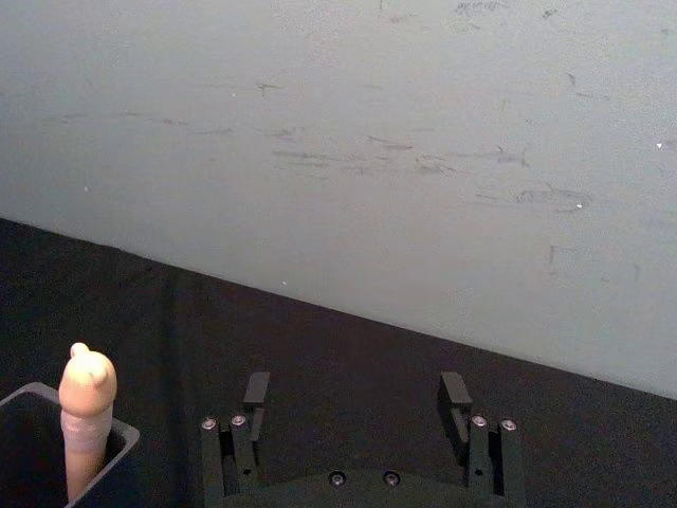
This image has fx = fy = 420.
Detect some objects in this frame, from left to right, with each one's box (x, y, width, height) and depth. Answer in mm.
1. dark gray plastic bin: [0, 382, 143, 126], 183 mm
2. beige rubber-tipped stick: [58, 343, 59, 159], 137 mm

